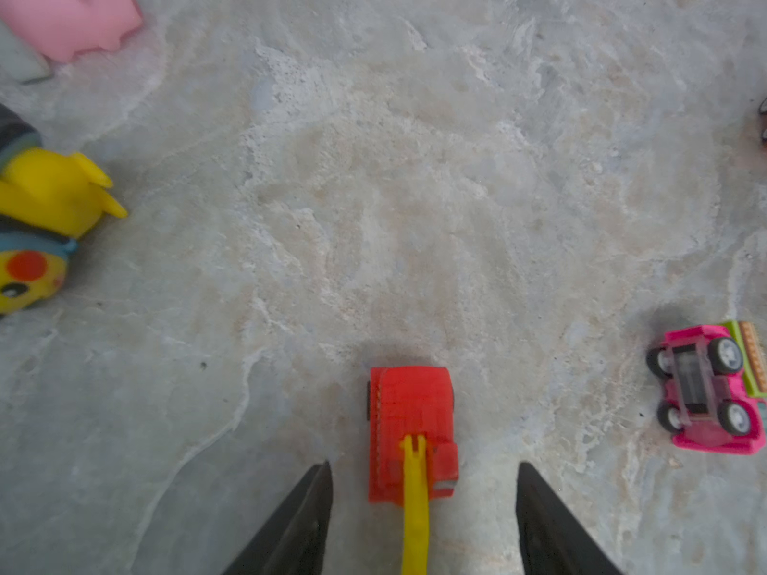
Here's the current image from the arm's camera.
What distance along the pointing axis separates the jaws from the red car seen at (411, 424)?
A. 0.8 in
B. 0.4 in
B.
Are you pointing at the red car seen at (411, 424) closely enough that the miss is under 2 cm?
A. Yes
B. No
A.
